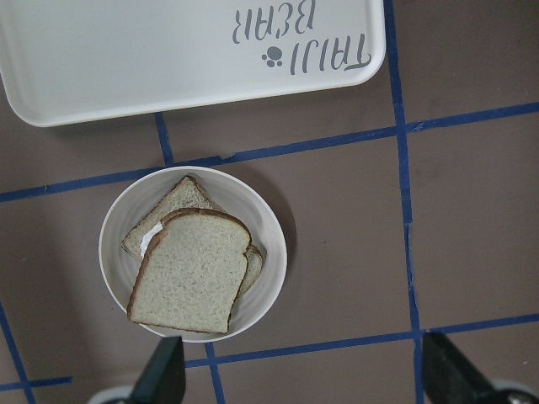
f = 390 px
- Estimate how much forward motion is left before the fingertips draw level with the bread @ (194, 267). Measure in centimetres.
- ~23.6 centimetres
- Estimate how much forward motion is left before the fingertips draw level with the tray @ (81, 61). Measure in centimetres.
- ~25.2 centimetres
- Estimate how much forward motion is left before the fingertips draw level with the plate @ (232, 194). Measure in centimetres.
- ~26.0 centimetres
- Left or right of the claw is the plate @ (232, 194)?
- Left
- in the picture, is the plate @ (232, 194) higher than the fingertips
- Yes
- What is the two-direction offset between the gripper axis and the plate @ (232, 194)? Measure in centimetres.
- Left: 5.3 centimetres; up: 3.8 centimetres
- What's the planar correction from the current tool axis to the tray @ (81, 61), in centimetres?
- Left: 20.3 centimetres; up: 17.3 centimetres
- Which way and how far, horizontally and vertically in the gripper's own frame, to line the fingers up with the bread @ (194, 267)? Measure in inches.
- Left: 3.6 inches; down: 1.4 inches
